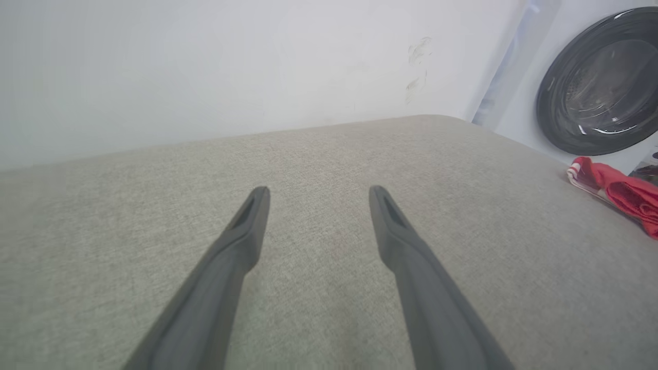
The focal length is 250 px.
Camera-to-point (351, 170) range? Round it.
0.27 m

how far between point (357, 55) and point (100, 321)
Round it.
0.59 m

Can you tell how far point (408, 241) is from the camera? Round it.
0.08 m

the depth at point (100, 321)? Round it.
0.11 m

